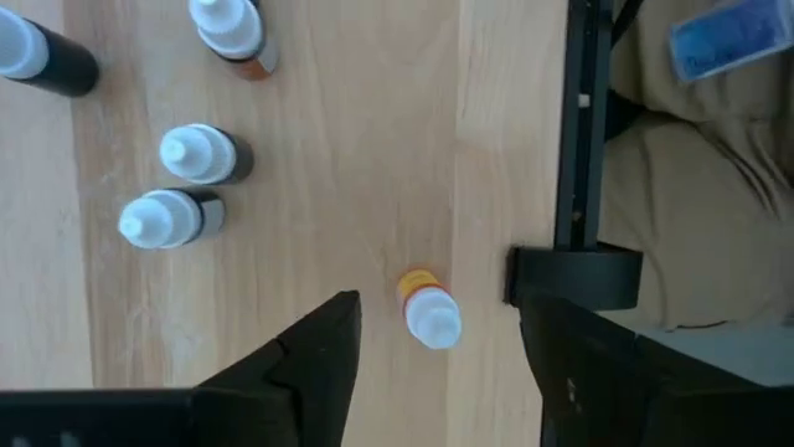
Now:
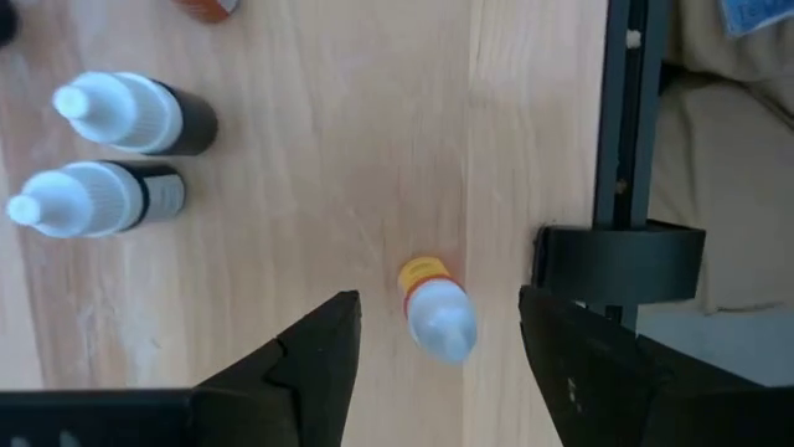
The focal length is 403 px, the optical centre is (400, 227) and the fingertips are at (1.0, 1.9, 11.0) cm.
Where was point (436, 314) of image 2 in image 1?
[429, 318]
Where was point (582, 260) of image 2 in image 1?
[545, 275]
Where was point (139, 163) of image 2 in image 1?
[195, 190]
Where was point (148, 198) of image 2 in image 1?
[204, 218]
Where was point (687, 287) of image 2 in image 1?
[630, 299]
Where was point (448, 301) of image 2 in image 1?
[438, 302]
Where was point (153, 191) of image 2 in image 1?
[207, 213]
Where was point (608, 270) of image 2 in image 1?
[566, 283]
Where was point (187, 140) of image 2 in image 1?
[236, 173]
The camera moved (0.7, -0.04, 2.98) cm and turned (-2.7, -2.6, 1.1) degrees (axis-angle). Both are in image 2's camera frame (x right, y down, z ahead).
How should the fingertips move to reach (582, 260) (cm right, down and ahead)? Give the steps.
Match in image 1: (545, 275)
Lens distortion: small
Corrected for the turn = (545, 275) rotated by (2.7, 2.6, -1.1) degrees = (566, 254)
Shift in x = 566 - 582 = -16 px
Pixels from centre = 566 - 400 = 166 px
Depth = (focal length × move right - pixels from centre × move ahead) / shift = (403 × 0.7 - 166 × 2.98) / (-16) = (282.1 - 494.68) / (-16) = -212.58 / (-16) = 13.3 cm
Right of the camera = (x - centre x) × depth / focal length = (582 - 400) × 13.3 / 403 = 6.0 cm
Down from the camera = (y - centre y) × depth / focal length = (260 - 227) × 13.3 / 403 = 1.1 cm
From the fingertips = (right, down, depth) - fingertips = (6.0, 1.1, 13.3) - (1.0, 1.9, 11.0) = (5.0, -0.8, 2.3) cm
Between the fingers? no
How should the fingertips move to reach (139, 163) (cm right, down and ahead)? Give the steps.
Match in image 1: (195, 190)
Lens distortion: small
Corrected for the turn = (195, 190) rotated by (2.7, 2.6, -1.1) degrees = (216, 175)
Shift in x = 216 - 139 = 77 px
Pixels from centre = 216 - 400 = -184 px
Depth = (focal length × move right - pixels from centre × move ahead) / shift = (403 × 0.7 - (-184) × 2.98) / 77 = (282.1 - (-548.32)) / 77 = 830.42 / 77 = 10.8 cm
Right of the camera = (x - centre x) × depth / focal length = (139 - 400) × 10.8 / 403 = -7.0 cm
Down from the camera = (y - centre y) × depth / focal length = (163 - 227) × 10.8 / 403 = -1.7 cm
From the fingertips = (right, down, depth) - fingertips = (-7.0, -1.7, 10.8) - (1.0, 1.9, 11.0) = (-8.0, -3.6, -0.2) cm
Between the fingers? no
